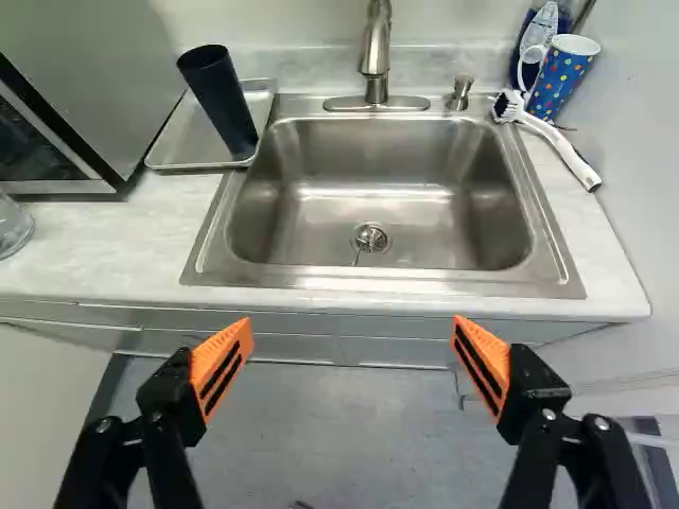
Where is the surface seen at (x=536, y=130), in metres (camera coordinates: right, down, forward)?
(0.401, -0.287, 0.535)

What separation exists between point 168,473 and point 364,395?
113.1cm

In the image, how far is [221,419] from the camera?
1050mm

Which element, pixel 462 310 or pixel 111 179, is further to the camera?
pixel 111 179

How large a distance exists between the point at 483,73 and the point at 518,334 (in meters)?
0.619

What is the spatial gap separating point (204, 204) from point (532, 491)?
1.847 ft

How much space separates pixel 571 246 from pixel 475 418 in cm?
93.8

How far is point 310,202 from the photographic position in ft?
2.457

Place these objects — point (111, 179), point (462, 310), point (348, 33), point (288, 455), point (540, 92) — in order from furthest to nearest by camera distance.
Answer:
1. point (288, 455)
2. point (348, 33)
3. point (540, 92)
4. point (111, 179)
5. point (462, 310)

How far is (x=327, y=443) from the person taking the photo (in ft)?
3.318

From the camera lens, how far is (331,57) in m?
0.608

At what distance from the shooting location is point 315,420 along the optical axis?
3.443ft

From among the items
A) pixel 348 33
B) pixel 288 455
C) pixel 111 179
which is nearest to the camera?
pixel 111 179

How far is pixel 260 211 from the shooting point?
1.905ft

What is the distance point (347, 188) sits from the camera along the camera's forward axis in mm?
759

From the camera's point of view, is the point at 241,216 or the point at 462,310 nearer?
the point at 462,310

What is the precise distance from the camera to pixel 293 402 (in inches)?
42.57

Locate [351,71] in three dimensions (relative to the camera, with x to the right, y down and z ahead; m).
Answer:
(0.006, -0.486, 0.631)

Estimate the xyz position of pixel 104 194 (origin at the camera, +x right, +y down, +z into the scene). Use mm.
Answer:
(-502, -145, 511)

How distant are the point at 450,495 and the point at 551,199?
42.85 inches

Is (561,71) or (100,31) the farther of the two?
(561,71)

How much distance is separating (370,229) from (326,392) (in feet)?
2.556

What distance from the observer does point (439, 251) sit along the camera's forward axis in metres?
0.660
